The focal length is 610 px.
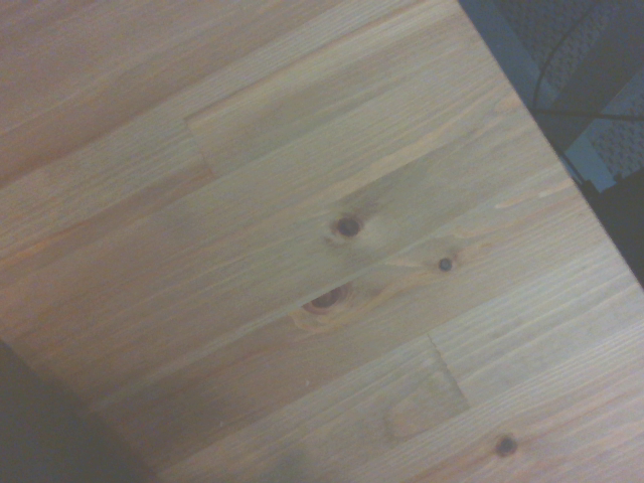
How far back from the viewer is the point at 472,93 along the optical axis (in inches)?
14.50

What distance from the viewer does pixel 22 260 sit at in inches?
14.49

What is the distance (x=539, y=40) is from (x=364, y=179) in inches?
36.91

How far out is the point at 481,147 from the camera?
1.185ft

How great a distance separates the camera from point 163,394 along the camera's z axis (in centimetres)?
34.6

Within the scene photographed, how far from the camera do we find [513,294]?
34.3cm

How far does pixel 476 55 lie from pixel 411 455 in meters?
0.238

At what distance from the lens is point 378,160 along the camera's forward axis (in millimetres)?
364

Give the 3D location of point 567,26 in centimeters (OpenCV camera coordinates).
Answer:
(46.1, -41.4, 114.4)

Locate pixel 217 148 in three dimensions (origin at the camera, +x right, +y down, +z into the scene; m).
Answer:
(-0.062, -0.061, 0.373)

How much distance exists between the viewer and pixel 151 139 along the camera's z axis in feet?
1.237

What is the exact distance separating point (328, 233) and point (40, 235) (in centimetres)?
17.4

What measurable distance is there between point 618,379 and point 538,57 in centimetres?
94.7

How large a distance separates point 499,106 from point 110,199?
0.790 ft

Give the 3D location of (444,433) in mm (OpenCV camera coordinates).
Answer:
(68, 100, 332)

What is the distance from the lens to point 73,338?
0.357 metres

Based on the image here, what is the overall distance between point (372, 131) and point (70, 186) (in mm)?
187

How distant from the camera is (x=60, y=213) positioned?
1.220ft
